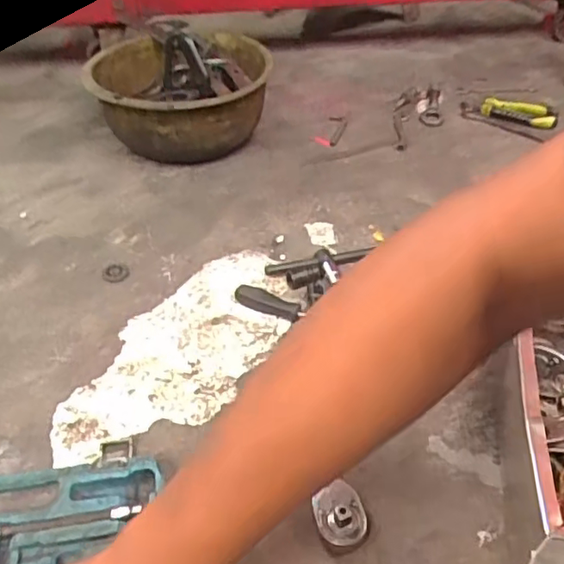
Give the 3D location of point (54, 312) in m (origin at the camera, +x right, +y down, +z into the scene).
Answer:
(-0.279, 0.038, 0.738)

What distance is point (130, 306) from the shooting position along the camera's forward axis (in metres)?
0.749

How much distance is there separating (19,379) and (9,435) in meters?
0.072

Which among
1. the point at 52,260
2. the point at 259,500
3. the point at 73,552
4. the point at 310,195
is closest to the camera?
the point at 259,500

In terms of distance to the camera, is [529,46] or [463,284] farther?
[529,46]

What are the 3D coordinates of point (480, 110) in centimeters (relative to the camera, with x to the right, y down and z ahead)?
(37.8, -32.7, 114.9)

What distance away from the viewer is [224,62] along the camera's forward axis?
101.6 cm

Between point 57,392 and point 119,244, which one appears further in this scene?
point 119,244

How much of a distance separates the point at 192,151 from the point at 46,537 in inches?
24.89

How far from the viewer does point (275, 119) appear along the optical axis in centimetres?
106.9

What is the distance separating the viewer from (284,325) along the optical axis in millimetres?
719

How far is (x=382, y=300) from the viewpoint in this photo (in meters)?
0.274

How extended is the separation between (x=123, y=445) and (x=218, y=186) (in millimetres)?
450

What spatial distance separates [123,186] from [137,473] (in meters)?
0.528

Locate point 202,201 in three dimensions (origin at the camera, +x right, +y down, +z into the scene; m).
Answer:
(-0.117, -0.120, 0.891)

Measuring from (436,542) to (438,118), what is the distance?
2.647 feet

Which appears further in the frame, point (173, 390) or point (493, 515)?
point (173, 390)

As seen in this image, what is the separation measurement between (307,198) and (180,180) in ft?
0.677

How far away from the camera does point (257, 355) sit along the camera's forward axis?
2.257 ft

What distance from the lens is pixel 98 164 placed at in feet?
3.242

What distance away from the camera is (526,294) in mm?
248

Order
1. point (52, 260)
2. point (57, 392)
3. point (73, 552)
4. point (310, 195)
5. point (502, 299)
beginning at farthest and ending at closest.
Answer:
1. point (310, 195)
2. point (52, 260)
3. point (57, 392)
4. point (73, 552)
5. point (502, 299)

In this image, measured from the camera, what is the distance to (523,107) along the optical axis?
1.123 meters
